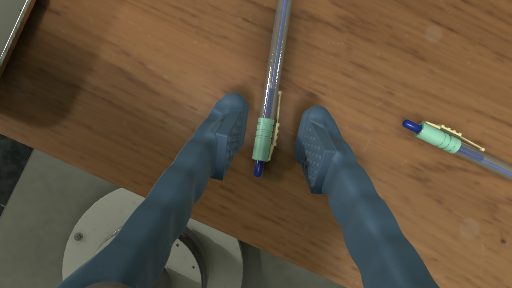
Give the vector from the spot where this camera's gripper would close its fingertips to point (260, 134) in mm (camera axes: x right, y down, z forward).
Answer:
(-6, 4, 23)

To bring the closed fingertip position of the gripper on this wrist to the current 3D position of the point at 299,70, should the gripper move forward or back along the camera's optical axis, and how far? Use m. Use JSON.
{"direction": "forward", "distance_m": 0.032}

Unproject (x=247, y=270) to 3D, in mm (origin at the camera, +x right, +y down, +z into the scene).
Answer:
(-27, 404, 1014)

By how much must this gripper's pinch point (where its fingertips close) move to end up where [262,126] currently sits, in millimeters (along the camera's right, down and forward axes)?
(-5, -1, 23)

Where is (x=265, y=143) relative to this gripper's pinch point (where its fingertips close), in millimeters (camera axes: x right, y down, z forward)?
(-3, 9, 23)

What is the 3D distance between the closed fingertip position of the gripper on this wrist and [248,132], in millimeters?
35

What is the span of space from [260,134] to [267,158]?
0.02 metres

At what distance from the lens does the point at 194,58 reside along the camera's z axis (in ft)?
0.68

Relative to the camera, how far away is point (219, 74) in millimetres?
207

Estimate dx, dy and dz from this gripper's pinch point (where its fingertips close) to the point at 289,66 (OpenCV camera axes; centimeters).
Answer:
(1.3, -4.1, 3.2)

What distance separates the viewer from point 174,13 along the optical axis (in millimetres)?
205

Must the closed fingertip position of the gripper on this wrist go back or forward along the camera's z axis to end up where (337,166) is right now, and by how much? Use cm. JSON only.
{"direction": "back", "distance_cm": 4.0}

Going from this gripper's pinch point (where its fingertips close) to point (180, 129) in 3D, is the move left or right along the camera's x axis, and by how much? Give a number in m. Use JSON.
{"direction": "left", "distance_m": 0.058}

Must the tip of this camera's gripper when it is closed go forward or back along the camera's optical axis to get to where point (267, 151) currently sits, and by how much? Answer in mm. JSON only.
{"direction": "forward", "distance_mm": 24}

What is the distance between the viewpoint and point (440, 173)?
0.700 ft

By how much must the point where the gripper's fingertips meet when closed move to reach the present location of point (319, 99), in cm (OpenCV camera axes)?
(3.3, -2.0, 3.3)

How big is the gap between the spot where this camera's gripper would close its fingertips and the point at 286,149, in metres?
0.04

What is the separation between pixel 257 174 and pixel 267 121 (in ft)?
0.11

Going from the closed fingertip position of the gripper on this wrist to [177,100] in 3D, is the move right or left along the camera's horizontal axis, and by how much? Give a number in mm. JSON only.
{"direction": "left", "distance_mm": 60}
